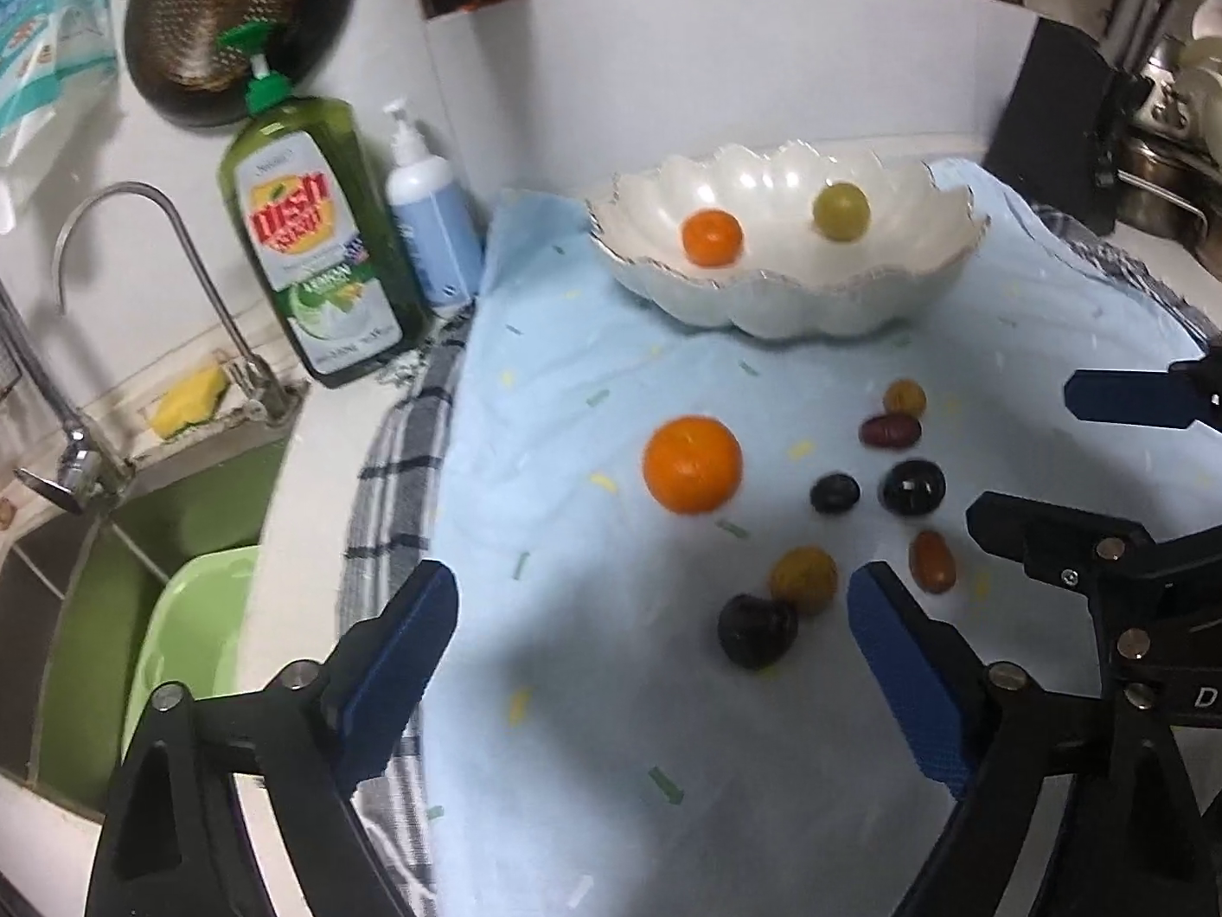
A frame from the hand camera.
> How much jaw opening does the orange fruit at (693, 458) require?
4.3 cm
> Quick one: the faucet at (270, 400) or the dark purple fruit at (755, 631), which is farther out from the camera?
The faucet
